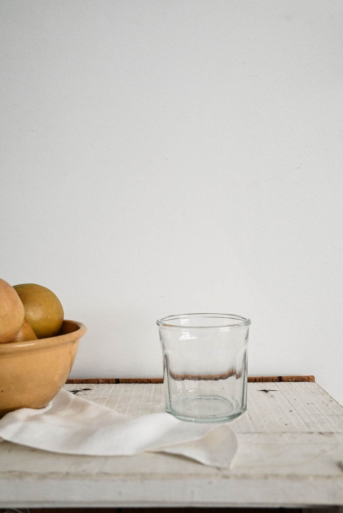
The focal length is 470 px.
What's the camera's distance to the glass jar base?
The image puts the glass jar base at a depth of 417 mm.
Estimate the camera's range to the glass jar rim at column 179, row 316.
The depth of the glass jar rim at column 179, row 316 is 476 mm.
How far off is the surface at column 124, row 353 from the empty glass tumbler at column 205, row 366?
The empty glass tumbler at column 205, row 366 and the surface at column 124, row 353 sit about 144 mm from each other.
